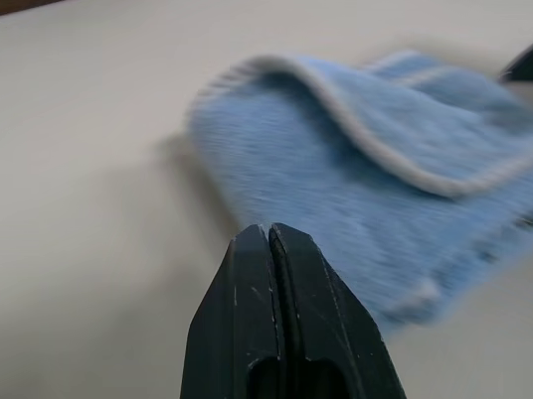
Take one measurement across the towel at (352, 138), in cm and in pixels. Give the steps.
Actual size ≈ 14.0 cm
Endpoints: (248, 60), (513, 259)
Apparent size = sqrt((513 - 248)^2 + (259 - 60)^2) = 331 px
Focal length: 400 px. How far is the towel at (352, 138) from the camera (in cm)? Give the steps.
Distance = focal length * actual size / apparent size = 400 * 14.0 / 331 = 16.9 cm
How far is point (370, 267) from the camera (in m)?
0.132
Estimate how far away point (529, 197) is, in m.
0.160
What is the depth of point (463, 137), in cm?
17.9
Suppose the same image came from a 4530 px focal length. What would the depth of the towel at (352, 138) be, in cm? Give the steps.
Distance = focal length * actual size / apparent size = 4530 * 14.0 / 331 = 191.6 cm
